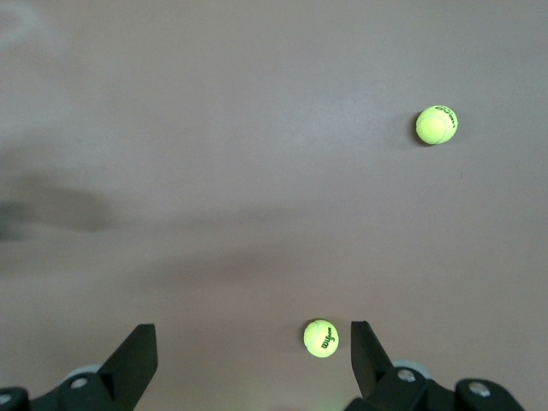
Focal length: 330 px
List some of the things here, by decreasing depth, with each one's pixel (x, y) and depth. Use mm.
yellow tennis ball: [320, 337], 630 mm
yellow tennis ball: [436, 125], 564 mm

